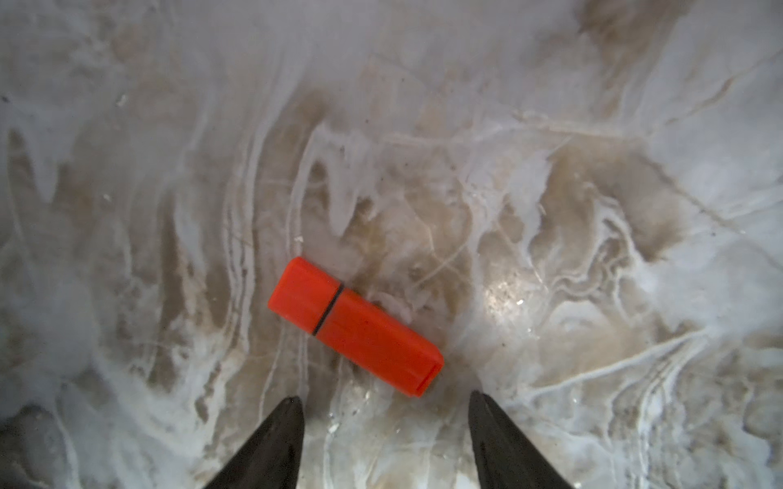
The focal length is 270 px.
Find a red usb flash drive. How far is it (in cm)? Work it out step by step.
Position in the image: (311, 299)
Endpoints: (280, 279), (434, 377)
Apparent size = sqrt((434 - 280)^2 + (377 - 279)^2) = 183 px
True size: about 5.3 cm
Distance from the camera = focal length * true size / apparent size = 270 * 5.3 / 183 = 7.8 cm
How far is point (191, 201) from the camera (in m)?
0.084
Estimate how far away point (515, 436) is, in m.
0.071
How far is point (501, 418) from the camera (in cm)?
8.0
